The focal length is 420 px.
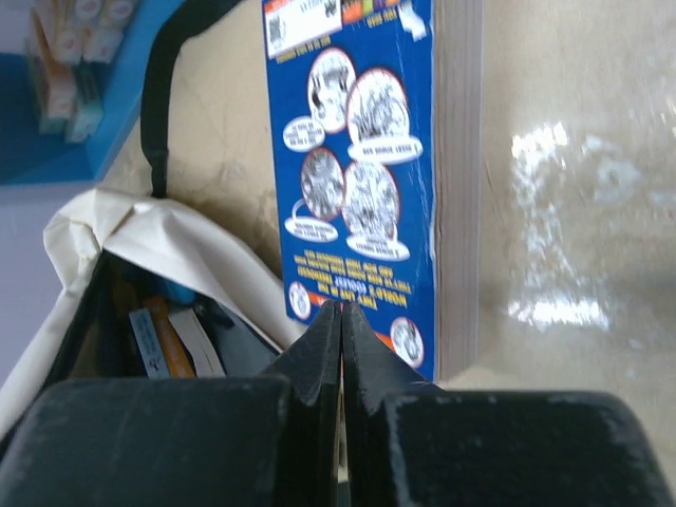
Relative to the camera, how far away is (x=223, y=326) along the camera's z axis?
0.38m

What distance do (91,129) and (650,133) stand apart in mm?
637

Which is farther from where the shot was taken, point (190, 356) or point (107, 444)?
point (190, 356)

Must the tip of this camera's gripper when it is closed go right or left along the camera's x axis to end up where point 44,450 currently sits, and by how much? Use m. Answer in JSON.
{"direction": "left", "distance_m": 0.021}

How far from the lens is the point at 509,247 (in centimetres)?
18.2

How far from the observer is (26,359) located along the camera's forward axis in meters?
0.27

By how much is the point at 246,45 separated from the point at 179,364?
0.916ft

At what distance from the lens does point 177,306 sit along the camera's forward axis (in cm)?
40.3

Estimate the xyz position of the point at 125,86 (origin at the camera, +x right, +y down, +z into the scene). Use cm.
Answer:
(-24.6, -19.3, 45.7)

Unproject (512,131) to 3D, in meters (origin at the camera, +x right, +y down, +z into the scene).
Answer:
(0.069, -0.053, 0.170)

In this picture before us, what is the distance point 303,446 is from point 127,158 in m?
0.58

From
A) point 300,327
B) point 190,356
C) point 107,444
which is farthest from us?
point 190,356

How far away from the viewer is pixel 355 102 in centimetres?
19.5

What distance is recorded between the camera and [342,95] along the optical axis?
0.20m

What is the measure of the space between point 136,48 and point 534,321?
443 mm

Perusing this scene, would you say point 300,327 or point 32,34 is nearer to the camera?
point 300,327

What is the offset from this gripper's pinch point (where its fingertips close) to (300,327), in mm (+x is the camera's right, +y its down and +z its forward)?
(-30, 28, 135)

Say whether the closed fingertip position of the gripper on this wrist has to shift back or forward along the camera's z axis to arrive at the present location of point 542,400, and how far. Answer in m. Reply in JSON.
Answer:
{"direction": "back", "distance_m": 0.117}

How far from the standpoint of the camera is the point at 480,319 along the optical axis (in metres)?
0.20

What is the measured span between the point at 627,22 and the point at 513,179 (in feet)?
0.21

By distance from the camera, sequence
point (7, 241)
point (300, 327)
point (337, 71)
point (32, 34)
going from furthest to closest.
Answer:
1. point (7, 241)
2. point (32, 34)
3. point (300, 327)
4. point (337, 71)

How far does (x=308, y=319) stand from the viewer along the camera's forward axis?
0.854 feet

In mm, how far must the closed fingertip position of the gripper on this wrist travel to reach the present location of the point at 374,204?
68

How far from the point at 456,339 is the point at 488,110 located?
0.10m

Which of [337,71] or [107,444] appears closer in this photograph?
[107,444]

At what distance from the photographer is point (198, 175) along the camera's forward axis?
393mm

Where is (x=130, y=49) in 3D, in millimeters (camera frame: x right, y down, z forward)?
(-223, -218, 423)
